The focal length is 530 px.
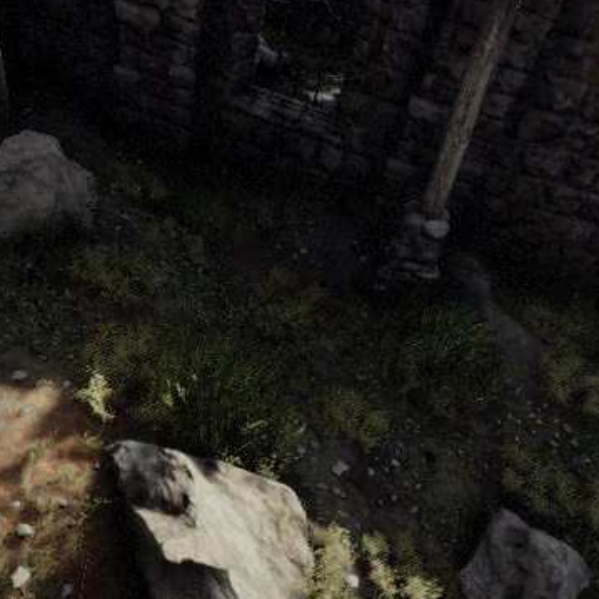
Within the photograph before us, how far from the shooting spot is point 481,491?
233 inches

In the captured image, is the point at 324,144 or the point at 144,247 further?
the point at 324,144

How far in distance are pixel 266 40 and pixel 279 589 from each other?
604 inches

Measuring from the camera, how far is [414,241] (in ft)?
23.7

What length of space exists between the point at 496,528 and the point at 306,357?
264 cm

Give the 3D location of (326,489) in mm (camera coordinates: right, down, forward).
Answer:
(223, 1726, 4897)

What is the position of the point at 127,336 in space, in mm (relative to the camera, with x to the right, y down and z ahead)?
(-1678, 352, 5056)

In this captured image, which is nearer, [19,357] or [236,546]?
[236,546]

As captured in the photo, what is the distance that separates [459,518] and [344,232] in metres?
4.63

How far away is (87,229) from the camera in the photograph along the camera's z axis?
21.3ft

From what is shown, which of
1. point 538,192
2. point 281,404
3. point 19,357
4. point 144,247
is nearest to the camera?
point 19,357

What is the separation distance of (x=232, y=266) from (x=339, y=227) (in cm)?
214

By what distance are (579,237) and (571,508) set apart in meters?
4.67

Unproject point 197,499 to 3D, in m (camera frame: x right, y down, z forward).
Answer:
(-0.71, 1.37, 3.63)

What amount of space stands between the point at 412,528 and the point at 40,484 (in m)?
3.36

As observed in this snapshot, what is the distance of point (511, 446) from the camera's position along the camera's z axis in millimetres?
6184

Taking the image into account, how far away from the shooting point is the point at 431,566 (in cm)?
471

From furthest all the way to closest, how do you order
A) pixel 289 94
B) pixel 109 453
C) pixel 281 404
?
pixel 289 94, pixel 281 404, pixel 109 453

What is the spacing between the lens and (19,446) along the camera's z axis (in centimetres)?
412

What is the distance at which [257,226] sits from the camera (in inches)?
327

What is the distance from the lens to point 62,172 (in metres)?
6.26

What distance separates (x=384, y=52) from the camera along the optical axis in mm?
7871

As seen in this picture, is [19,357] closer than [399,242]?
Yes
